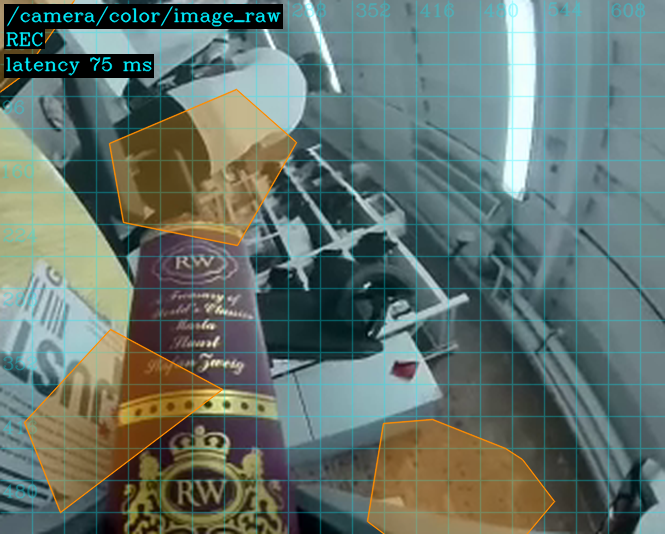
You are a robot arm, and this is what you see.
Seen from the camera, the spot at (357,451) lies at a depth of 2.38 m.
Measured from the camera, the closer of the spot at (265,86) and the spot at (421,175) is the spot at (265,86).
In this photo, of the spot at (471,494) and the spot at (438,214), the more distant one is the spot at (438,214).
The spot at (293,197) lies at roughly 3.74 m from the camera.
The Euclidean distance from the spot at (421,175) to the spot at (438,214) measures 0.44 m.
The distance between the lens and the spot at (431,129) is 3.39 m.
